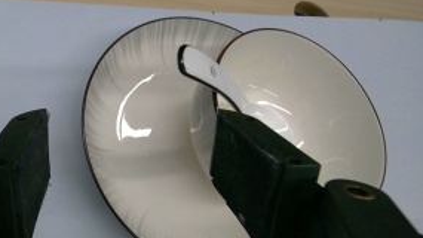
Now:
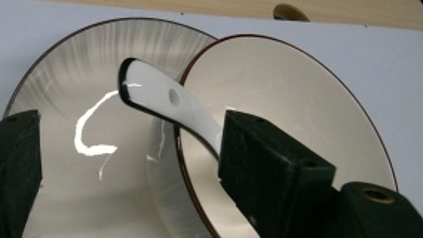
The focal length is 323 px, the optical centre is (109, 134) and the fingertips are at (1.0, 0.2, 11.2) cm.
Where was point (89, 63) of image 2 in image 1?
[141, 53]
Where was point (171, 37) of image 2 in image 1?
[206, 32]
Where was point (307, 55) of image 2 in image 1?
[317, 45]
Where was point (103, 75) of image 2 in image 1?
[151, 62]
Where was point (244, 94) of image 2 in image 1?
[263, 74]
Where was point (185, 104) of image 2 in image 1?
[221, 77]
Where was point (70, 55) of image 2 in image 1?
[128, 47]
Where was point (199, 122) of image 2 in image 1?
[231, 92]
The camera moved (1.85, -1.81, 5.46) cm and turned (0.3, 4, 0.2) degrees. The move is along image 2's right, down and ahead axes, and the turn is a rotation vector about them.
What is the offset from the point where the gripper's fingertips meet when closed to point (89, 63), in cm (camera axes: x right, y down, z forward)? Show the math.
In image 1: (141, 53)
Lens distortion: small
Corrected for the turn = (141, 53) rotated by (-0.3, -4, -0.2) degrees = (118, 55)
Disparity in x = 118 - 89 = 29 px
Pixels from centre = 118 - 109 = 9 px
Depth = (focal length · move right - pixels from centre · move ahead) / disparity = (323 · 1.85 - 9 · 5.46) / 29 = (597.55 - 49.14) / 29 = 548.41 / 29 = 18.9 cm
Right of the camera = (x - centre x) · depth / focal length = (89 - 109) · 18.9 / 323 = -1.2 cm
Down from the camera = (y - centre y) · depth / focal length = (63 - 134) · 18.9 / 323 = -4.2 cm
From the fingertips = (right, down, depth) - fingertips = (-1.2, -4.2, 18.9) - (1.0, 0.2, 11.2) = (-2.2, -4.4, 7.7) cm
Would closing now pinch that exact spot? no
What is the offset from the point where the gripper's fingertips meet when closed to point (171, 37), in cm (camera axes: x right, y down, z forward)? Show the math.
In image 1: (206, 32)
Lens distortion: small
Corrected for the turn = (206, 32) rotated by (-0.3, -4, -0.2) degrees = (181, 35)
Disparity in x = 181 - 171 = 10 px
Pixels from centre = 181 - 109 = 72 px
Depth = (focal length · move right - pixels from centre · move ahead) / disparity = (323 · 1.85 - 72 · 5.46) / 10 = (597.55 - 393.12) / 10 = 204.43 / 10 = 20.4 cm
Right of the camera = (x - centre x) · depth / focal length = (171 - 109) · 20.4 / 323 = 3.9 cm
Down from the camera = (y - centre y) · depth / focal length = (37 - 134) · 20.4 / 323 = -6.1 cm
From the fingertips = (right, down, depth) - fingertips = (3.9, -6.1, 20.4) - (1.0, 0.2, 11.2) = (2.9, -6.3, 9.2) cm
Would closing now pinch that exact spot? no
